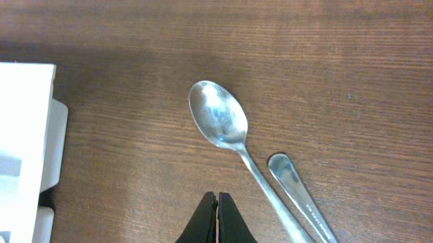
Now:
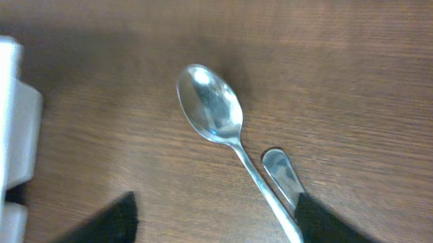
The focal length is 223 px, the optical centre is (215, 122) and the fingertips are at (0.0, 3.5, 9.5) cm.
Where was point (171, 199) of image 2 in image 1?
[186, 201]
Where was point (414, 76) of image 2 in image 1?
[404, 85]
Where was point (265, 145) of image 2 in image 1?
[270, 150]
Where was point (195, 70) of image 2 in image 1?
[205, 85]
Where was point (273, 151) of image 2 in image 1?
[277, 156]
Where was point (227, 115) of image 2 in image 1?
[233, 123]
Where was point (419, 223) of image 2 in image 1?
[415, 219]
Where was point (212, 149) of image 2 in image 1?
[222, 155]
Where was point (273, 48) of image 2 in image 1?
[276, 63]
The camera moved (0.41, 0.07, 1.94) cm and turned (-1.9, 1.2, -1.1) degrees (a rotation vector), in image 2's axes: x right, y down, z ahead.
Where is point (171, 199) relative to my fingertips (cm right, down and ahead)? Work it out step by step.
Match in image 1: (186, 201)
Lens distortion: small
With the camera's turn undone = (186, 201) rotated by (1.9, -1.2, 1.1) degrees = (180, 192)
Disparity in x = 180 - 171 = 9 px, too small to triangulate
Depth ≈ 18.3 cm
Right of the camera = (x - centre x) × depth / focal length = (171 - 215) × 18.3 / 223 = -3.6 cm
Down from the camera = (y - centre y) × depth / focal length = (199 - 122) × 18.3 / 223 = 6.3 cm
Offset = (right, down, depth) - fingertips = (-3.6, 6.3, 18.3) - (0.0, 3.5, 9.5) = (-3.6, 2.8, 8.8) cm
Between the fingers? no
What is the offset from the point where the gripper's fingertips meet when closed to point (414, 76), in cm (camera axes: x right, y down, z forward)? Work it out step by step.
Match in image 1: (404, 85)
Lens distortion: small
With the camera's turn undone = (404, 85) rotated by (1.9, -1.2, 1.1) degrees = (398, 82)
Disparity in x = 398 - 414 = -16 px
Pixels from centre = 398 - 215 = 183 px
Depth = (focal length × move right - pixels from centre × move ahead) / disparity = (223 × 0.41 - 183 × 1.94) / (-16) = (91.43 - 355.02) / (-16) = -263.59 / (-16) = 16.5 cm
Right of the camera ≈ 15.0 cm
Down from the camera ≈ -3.4 cm
Offset = (right, down, depth) - fingertips = (15.0, -3.4, 16.5) - (0.0, 3.5, 9.5) = (15.0, -6.9, 7.0) cm
Between the fingers? no
